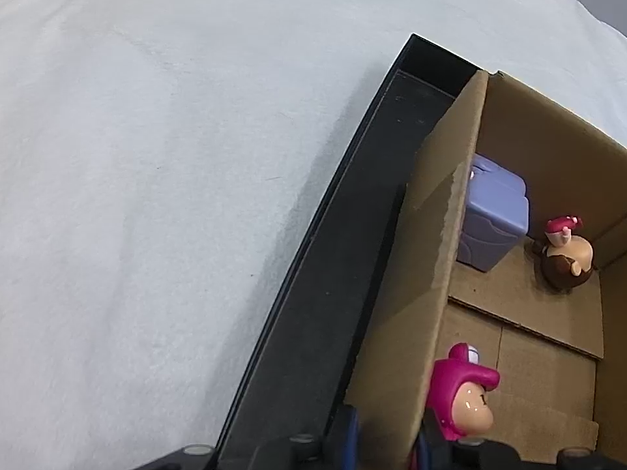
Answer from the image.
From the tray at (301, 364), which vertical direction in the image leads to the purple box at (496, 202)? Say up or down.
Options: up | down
up

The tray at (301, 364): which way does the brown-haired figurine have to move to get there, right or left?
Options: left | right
left

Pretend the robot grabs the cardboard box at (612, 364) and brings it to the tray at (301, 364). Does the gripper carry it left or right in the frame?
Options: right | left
left

